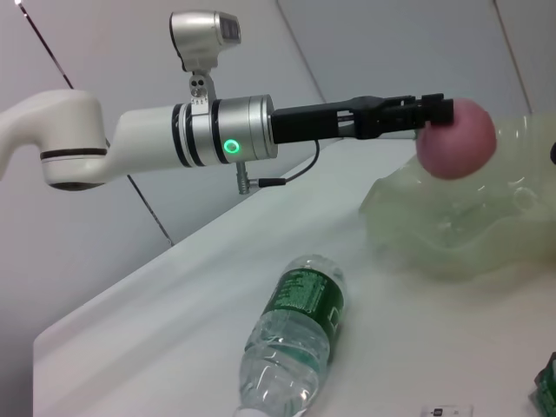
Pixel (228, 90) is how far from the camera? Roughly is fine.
The camera is 88 centimetres from pixel (228, 90).

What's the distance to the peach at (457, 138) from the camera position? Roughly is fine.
The depth is 38 centimetres.

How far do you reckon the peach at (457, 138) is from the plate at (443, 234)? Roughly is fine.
13 centimetres or so.

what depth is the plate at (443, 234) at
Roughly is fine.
Roughly 49 centimetres from the viewpoint.

